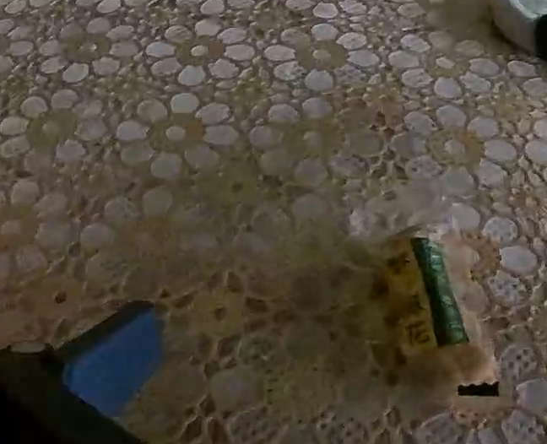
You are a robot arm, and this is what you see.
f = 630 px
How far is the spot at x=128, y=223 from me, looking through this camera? 19.5 centimeters
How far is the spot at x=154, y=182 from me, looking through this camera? 20.4 centimeters
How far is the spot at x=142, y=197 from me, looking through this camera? 20.0 centimeters
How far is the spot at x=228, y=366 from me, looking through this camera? 16.6 centimeters
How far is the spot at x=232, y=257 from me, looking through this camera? 18.7 centimeters
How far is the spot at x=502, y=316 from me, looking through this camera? 17.1 centimeters
